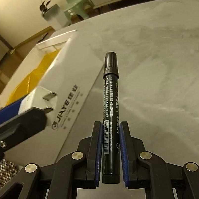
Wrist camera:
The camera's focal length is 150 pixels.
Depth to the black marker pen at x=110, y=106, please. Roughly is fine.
Somewhere near 5 inches.
